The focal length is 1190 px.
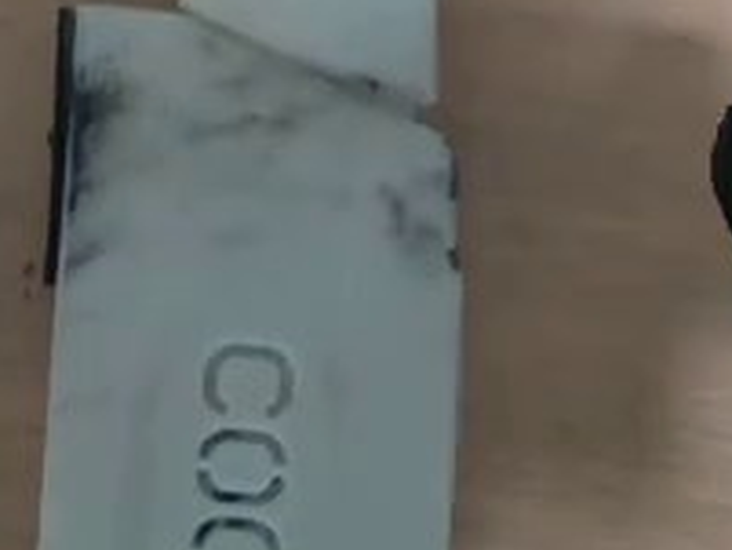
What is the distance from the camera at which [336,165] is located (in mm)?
127

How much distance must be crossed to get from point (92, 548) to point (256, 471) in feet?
0.060

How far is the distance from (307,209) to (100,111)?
24 mm

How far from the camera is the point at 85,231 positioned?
121mm

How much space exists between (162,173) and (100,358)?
2.0 cm

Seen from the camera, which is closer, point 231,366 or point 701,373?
point 231,366

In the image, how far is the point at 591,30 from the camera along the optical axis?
166mm

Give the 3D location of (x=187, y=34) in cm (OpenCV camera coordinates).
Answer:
(-1.9, -2.6, 12.6)

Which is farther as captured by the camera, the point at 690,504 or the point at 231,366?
the point at 690,504

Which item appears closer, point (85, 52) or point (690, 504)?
point (85, 52)

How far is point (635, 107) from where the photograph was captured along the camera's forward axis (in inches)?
6.56

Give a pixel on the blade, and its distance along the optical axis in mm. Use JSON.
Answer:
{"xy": [249, 420], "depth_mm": 123}

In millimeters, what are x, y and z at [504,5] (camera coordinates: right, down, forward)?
(18, -37, 163)

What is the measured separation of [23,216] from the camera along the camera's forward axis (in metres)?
0.147

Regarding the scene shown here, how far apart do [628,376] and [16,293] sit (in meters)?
0.080

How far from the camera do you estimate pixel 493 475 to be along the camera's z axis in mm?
159

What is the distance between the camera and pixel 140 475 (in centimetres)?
12.1

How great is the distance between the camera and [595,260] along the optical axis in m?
0.164
